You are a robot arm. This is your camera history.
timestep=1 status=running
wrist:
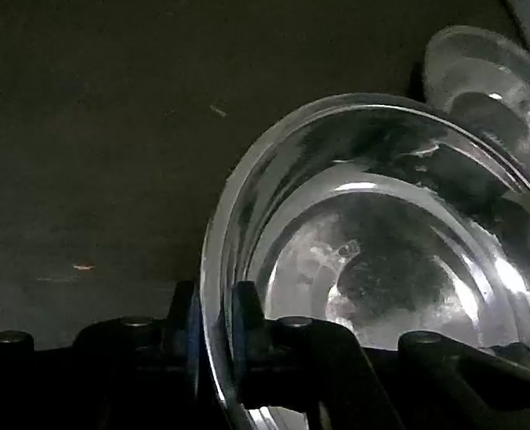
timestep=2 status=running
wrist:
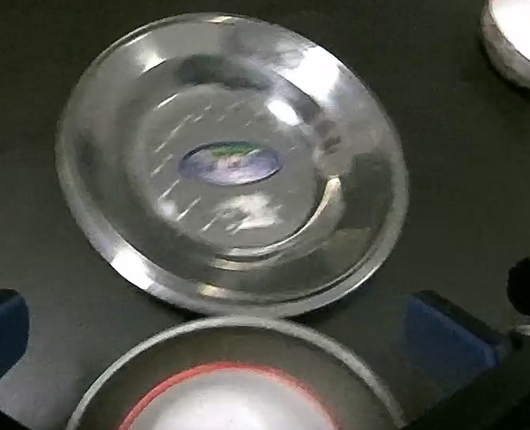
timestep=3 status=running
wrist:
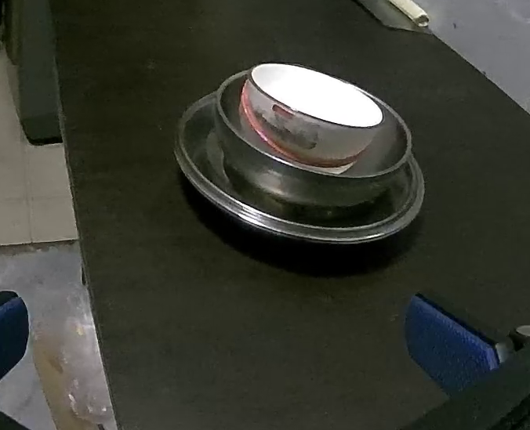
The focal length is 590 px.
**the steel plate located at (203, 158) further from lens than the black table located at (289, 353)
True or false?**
true

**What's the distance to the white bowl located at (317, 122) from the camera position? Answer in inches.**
12.6

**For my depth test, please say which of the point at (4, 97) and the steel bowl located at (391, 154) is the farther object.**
point at (4, 97)

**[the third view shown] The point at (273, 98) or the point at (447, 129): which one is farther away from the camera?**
point at (447, 129)

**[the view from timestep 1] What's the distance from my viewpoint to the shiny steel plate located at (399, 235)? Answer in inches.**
7.8

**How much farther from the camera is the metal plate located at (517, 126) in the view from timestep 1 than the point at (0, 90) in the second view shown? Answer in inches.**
2.0

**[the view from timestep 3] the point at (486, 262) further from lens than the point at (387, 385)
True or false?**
true

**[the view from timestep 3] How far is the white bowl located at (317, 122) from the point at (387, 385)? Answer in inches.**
5.8

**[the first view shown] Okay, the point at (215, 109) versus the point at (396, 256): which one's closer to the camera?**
point at (396, 256)

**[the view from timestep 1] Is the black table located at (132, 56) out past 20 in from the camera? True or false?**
false

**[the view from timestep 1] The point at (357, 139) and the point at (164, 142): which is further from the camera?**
point at (164, 142)

